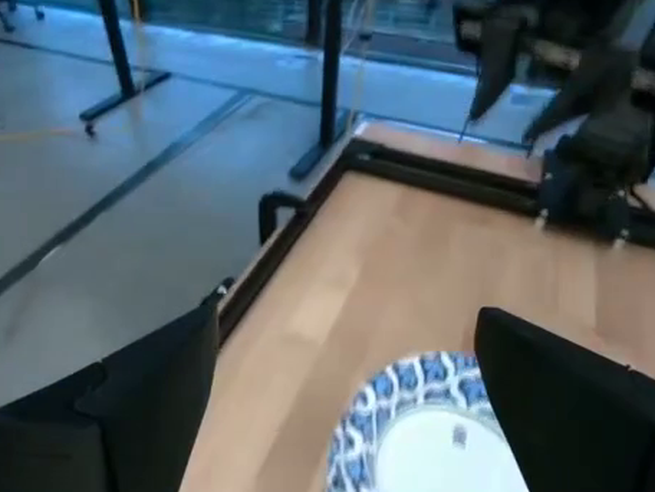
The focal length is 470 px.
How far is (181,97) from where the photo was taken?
3578 mm

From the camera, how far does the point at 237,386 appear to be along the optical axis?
49.8cm

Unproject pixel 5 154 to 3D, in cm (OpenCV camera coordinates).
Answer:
(-202.9, -57.4, 281.5)

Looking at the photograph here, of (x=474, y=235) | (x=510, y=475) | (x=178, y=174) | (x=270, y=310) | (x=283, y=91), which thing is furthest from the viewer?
(x=283, y=91)

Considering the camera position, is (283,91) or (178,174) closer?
(178,174)

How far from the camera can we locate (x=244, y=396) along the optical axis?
19.18 inches

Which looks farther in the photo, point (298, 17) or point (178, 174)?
point (298, 17)

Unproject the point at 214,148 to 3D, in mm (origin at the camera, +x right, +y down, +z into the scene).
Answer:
(-736, -629, 2994)

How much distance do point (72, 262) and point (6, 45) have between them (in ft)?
10.708

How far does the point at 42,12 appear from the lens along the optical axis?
15.378 feet

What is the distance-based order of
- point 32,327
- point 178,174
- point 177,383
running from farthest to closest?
point 178,174
point 32,327
point 177,383

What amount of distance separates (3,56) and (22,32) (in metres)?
0.609

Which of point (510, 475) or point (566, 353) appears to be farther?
point (510, 475)

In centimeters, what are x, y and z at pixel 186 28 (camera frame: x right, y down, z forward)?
(-131.0, -200.9, 422.4)

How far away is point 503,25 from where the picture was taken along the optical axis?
0.374 m

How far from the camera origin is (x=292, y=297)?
0.606m

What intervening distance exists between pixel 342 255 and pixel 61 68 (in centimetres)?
421.4

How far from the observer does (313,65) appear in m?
3.987

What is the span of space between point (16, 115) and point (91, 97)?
1.743 ft

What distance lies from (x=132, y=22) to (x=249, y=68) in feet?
4.892

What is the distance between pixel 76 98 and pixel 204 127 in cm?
108.7

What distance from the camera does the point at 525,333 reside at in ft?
0.293

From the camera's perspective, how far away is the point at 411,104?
338.8cm
